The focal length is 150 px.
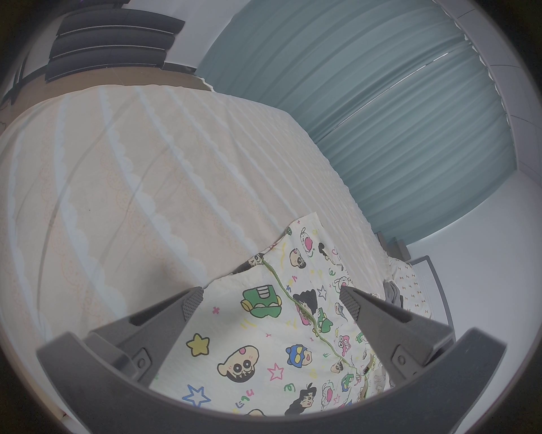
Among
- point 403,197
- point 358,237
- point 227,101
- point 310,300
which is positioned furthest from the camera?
point 403,197

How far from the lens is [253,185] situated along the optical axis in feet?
0.864

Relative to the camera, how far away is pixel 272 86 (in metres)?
1.098

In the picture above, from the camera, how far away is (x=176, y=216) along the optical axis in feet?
0.470

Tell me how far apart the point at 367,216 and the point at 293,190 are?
4.852 ft

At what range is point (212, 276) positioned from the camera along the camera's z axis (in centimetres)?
14.1

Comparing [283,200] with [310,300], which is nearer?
[310,300]

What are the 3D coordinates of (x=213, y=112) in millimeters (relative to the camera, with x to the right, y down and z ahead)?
(-136, -249, 291)

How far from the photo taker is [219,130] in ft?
0.899

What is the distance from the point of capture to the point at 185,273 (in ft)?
0.404

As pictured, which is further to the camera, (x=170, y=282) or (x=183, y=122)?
(x=183, y=122)

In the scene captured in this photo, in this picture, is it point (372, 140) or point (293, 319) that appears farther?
point (372, 140)

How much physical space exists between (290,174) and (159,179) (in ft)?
1.094

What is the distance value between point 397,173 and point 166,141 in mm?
1693

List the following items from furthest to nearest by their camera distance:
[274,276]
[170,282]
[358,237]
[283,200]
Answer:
[358,237] → [283,200] → [274,276] → [170,282]

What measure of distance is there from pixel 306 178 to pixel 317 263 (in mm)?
303

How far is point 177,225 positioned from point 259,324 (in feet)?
0.465

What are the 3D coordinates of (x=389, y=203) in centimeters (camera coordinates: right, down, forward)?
(125.5, -14.6, 126.8)

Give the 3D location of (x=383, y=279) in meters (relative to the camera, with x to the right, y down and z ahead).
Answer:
(0.705, 0.391, 0.722)

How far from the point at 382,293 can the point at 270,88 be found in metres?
1.805

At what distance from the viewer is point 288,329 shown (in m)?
0.162

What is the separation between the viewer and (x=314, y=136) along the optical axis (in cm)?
123.0

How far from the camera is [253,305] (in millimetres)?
149
